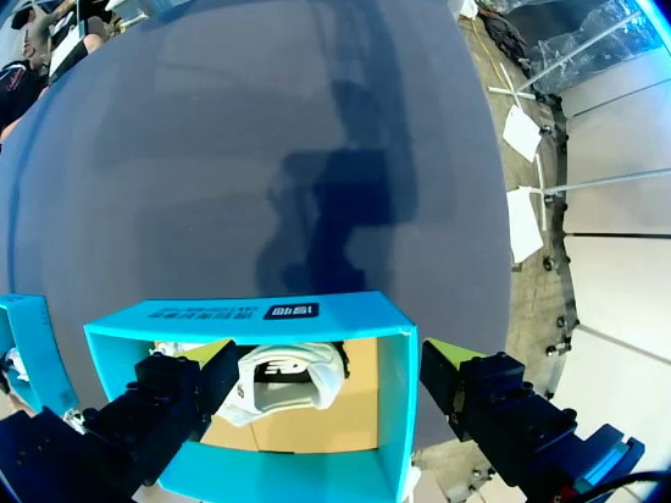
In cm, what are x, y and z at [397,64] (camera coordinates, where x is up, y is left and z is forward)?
(30.1, -10.1, 32.8)

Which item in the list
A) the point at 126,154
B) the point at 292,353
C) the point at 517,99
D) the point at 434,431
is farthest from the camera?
the point at 517,99

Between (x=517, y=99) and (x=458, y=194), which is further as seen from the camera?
(x=517, y=99)

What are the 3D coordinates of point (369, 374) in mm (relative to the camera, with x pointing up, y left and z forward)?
(-180, -50, 347)

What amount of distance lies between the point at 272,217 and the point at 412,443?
1.507ft

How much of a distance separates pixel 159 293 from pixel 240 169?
22.9cm

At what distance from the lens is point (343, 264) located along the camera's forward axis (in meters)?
0.340

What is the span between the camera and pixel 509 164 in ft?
3.705

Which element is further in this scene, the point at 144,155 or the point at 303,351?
the point at 144,155

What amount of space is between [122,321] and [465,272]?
0.463m

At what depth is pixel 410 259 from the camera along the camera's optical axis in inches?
13.56

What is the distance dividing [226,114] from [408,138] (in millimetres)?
270

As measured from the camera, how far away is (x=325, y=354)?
0.850 feet

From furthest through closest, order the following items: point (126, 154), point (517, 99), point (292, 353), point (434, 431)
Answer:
point (517, 99)
point (434, 431)
point (126, 154)
point (292, 353)

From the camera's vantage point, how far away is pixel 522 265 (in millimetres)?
1170

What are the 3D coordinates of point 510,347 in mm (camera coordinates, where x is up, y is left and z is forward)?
(-574, -1038, 1197)

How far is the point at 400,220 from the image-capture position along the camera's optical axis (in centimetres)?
34.1

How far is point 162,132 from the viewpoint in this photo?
0.314m

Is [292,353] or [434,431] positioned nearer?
[292,353]

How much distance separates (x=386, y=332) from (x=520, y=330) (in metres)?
1.506

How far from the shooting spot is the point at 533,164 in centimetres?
113.7

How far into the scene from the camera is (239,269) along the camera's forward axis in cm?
33.2

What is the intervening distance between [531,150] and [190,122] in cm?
166.0
